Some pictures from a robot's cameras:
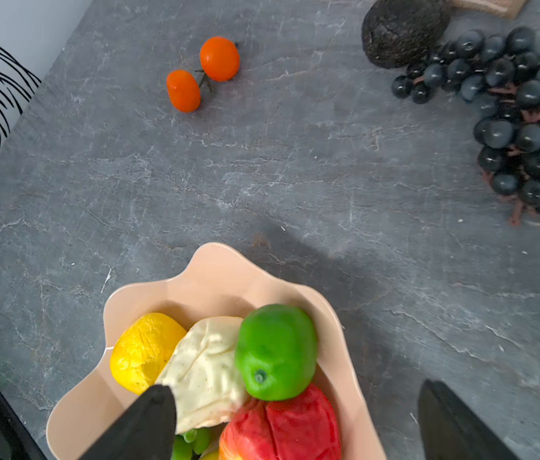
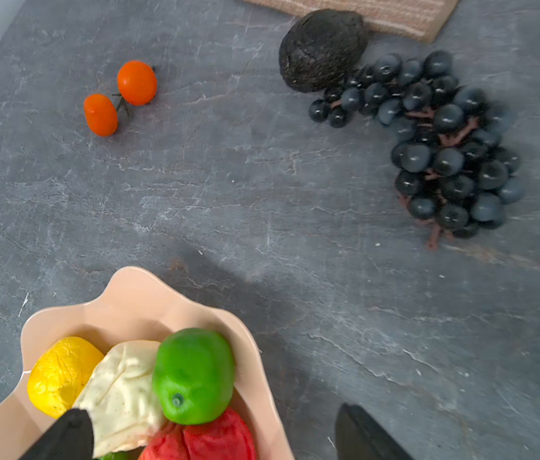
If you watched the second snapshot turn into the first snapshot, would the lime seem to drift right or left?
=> right
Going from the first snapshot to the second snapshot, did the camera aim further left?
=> no
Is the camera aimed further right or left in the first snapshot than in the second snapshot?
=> left
